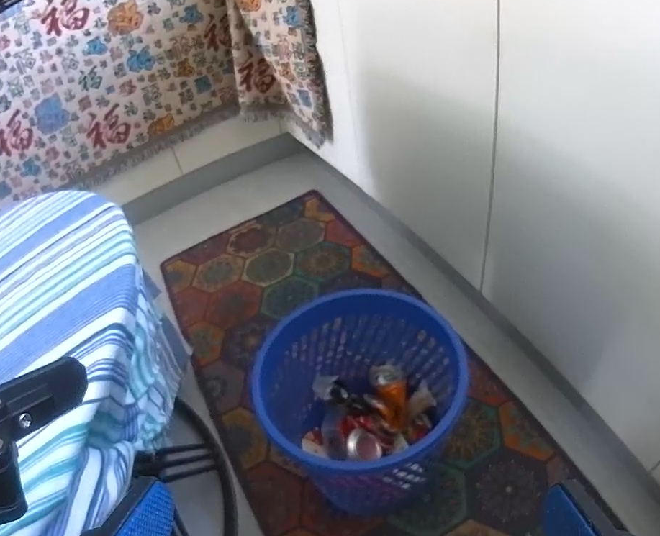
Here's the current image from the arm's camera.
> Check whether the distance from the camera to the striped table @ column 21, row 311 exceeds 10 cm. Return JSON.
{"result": true}
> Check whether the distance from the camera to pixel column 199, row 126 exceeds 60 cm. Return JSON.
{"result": true}
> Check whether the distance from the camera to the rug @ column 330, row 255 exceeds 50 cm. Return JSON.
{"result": true}
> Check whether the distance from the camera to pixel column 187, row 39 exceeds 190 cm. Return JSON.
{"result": false}
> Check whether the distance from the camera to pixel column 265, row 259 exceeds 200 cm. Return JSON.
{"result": false}
